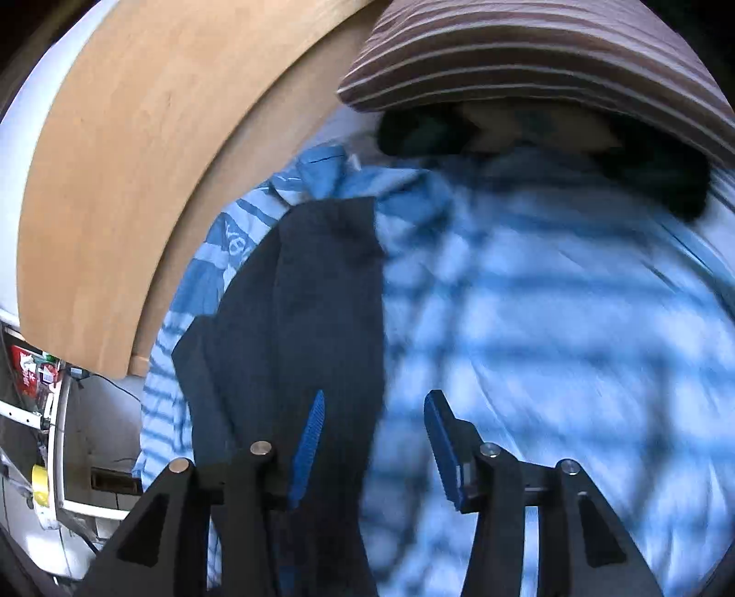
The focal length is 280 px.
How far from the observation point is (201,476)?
67 mm

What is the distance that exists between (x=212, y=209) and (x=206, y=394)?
30.4 centimetres

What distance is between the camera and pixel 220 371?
25.9cm

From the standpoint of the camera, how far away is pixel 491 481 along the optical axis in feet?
0.207

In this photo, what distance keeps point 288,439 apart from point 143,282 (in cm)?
50.0

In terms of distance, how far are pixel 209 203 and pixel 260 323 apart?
0.949ft

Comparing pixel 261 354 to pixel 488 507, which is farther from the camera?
pixel 261 354

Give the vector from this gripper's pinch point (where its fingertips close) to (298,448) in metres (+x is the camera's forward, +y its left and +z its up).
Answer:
(-0.050, 0.023, -0.006)

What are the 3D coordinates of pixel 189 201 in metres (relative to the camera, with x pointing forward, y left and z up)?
(0.363, 0.289, 0.182)

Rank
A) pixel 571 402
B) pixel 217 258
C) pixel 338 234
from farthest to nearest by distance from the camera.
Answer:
pixel 217 258
pixel 338 234
pixel 571 402

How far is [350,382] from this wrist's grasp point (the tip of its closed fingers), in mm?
48

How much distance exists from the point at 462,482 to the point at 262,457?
5.9cm

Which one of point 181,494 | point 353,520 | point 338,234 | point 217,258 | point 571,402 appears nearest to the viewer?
point 181,494

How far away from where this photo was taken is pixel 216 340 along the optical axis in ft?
0.899

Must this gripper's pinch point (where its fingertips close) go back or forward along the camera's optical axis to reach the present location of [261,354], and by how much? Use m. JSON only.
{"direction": "forward", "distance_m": 0.102}

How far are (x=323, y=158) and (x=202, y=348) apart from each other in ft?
0.809

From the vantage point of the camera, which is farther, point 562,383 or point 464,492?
point 562,383

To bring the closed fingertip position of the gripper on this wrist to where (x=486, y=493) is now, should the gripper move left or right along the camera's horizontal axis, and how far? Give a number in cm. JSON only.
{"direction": "right", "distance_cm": 3.2}

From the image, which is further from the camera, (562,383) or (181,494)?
(562,383)

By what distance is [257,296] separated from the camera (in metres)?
0.252

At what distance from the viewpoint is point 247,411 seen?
226 mm

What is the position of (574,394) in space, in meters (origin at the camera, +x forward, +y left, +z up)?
(0.103, -0.097, -0.038)

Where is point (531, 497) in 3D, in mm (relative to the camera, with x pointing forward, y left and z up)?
(61, -49, -55)

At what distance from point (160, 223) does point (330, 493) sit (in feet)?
1.506

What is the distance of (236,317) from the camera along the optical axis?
0.263 m

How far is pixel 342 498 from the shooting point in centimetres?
15.2

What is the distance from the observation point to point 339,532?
14.3 cm
